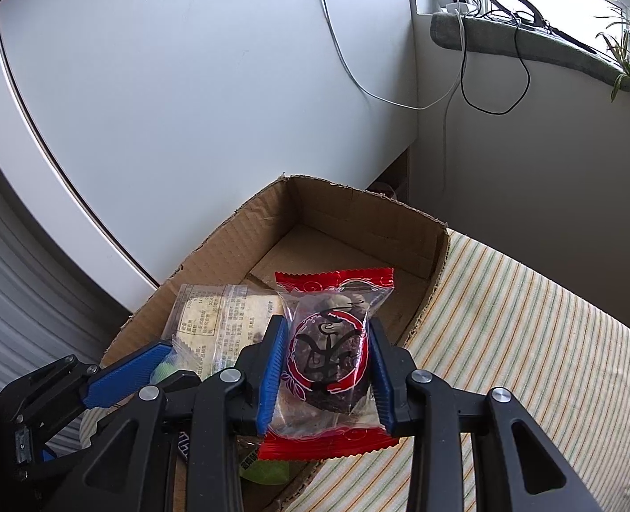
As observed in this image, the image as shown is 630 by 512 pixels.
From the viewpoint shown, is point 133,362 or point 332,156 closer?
point 133,362

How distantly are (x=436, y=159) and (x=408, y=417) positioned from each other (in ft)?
2.14

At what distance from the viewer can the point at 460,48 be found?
35.4 centimetres

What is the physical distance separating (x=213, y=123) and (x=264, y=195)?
93 mm

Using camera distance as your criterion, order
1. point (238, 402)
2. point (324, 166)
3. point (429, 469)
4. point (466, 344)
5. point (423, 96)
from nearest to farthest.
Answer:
1. point (429, 469)
2. point (238, 402)
3. point (466, 344)
4. point (324, 166)
5. point (423, 96)

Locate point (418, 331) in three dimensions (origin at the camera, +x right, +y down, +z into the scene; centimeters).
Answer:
(8.1, 5.9, 19.8)

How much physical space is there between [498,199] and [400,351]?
616 millimetres

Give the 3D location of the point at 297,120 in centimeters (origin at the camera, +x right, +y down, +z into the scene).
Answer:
(-2.2, -17.2, 31.5)

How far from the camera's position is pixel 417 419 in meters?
0.06

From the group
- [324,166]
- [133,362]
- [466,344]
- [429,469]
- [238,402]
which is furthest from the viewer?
[324,166]

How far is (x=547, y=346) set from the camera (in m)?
0.15

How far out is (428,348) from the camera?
0.613ft

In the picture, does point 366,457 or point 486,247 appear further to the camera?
point 486,247

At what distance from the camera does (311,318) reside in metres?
0.10

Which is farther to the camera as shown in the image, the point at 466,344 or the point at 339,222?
the point at 339,222

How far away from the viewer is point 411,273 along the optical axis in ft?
0.74

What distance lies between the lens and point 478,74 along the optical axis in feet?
1.23

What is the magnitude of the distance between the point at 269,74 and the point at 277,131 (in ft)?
0.23

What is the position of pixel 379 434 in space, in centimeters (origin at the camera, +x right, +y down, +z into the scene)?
(2.3, 6.5, 8.2)

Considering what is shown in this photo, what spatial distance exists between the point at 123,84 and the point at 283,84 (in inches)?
7.15

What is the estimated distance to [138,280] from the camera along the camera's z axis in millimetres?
232

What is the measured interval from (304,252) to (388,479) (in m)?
0.21

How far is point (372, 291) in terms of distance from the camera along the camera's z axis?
114 mm
